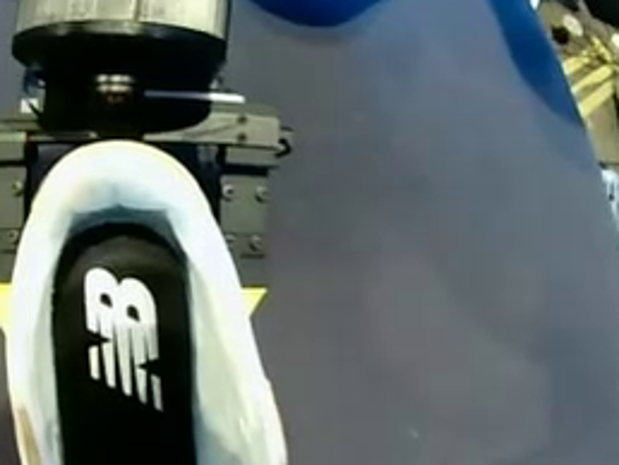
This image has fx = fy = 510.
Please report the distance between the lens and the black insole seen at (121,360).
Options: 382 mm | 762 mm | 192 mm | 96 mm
192 mm
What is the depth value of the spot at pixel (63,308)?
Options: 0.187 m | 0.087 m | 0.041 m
0.187 m
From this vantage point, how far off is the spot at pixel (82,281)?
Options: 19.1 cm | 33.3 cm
19.1 cm
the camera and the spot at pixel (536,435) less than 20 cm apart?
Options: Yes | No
No
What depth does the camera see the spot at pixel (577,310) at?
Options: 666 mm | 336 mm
336 mm
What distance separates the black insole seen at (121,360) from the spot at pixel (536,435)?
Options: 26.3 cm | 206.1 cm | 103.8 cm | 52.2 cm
26.3 cm
